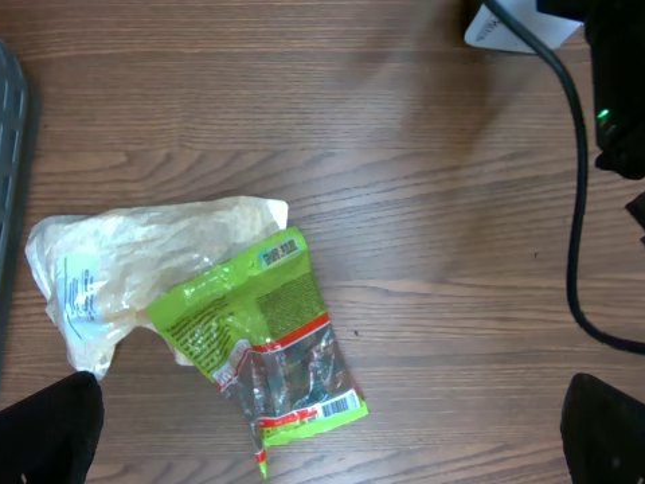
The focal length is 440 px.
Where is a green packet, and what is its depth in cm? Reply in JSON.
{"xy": [241, 317], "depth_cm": 36.2}
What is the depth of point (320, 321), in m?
0.391
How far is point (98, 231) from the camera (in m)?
0.370
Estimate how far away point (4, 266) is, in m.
0.362
